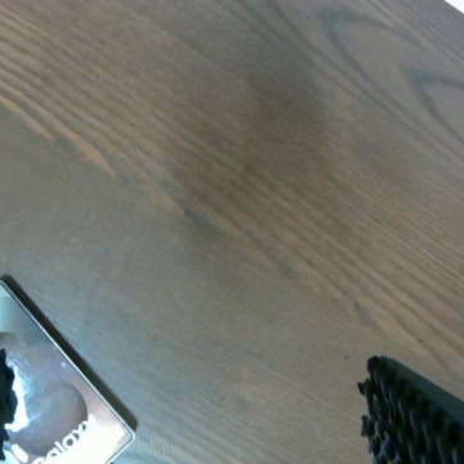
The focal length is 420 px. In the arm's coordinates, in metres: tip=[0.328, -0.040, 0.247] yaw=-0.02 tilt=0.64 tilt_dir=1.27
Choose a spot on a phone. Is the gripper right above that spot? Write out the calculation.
Phone: pixel (67, 429)
Spot straight below the gripper: (131, 319)
Error right in the image ≈ -0.045 m
Error up in the image ≈ -0.084 m
Image right, in the arm's axes = (cos(yaw), sin(yaw)) = (cos(-0.02), sin(-0.02)) = (1.000, -0.020)
Image up, in the arm's axes = (-sin(yaw), cos(yaw)) = (0.020, 1.000)
Move = error right × image right + error up × image up = -0.045 × (1.000, -0.020) + (-0.084) × (0.020, 1.000) = (-0.047, -0.083) m
New position = tip + move = (0.328, -0.040) + (-0.047, -0.083) = (0.281, -0.123) m
Length of the move = √((-0.047)² + (-0.083)²) = 0.095 m
Lined up (within 0.02 m)? 0.095 ≥ 0.02, so no
